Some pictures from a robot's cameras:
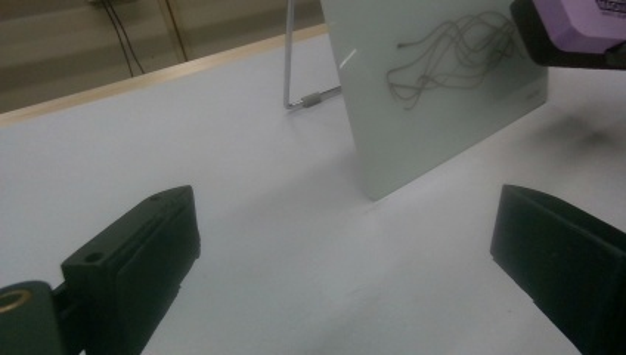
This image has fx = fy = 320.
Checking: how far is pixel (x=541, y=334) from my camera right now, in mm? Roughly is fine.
approximately 146 mm
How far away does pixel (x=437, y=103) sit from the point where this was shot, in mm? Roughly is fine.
approximately 224 mm
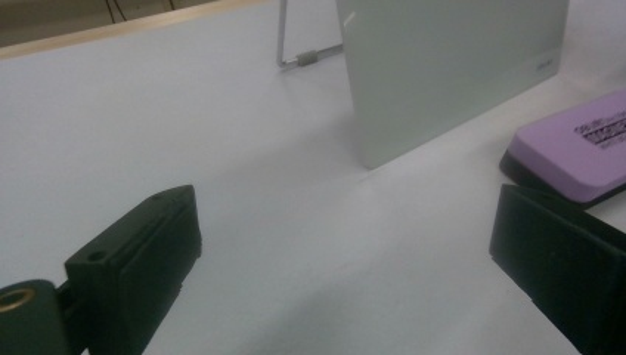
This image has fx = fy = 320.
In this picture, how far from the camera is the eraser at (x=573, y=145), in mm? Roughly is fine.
approximately 175 mm
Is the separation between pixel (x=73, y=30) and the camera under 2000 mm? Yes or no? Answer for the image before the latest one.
yes
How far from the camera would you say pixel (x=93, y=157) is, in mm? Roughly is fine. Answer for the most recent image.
approximately 219 mm
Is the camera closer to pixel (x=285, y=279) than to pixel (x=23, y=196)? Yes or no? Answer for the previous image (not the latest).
yes
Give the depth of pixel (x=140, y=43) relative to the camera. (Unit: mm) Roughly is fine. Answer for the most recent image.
approximately 338 mm
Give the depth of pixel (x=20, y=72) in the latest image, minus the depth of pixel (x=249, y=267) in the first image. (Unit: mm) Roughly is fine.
120 mm
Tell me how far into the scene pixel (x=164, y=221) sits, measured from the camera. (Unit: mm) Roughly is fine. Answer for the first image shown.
approximately 73 mm
